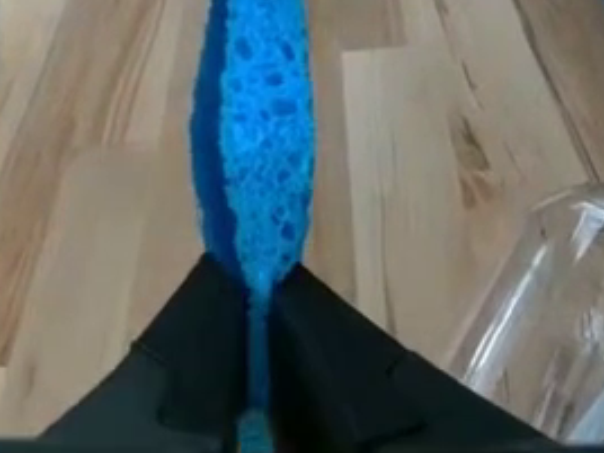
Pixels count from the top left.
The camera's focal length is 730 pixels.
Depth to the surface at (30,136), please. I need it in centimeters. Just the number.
35.3
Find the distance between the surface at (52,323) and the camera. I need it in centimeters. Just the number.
28.2
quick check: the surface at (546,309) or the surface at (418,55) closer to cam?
surface at (546,309)
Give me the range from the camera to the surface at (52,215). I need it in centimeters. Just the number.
31.8
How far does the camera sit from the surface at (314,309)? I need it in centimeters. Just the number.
8.9
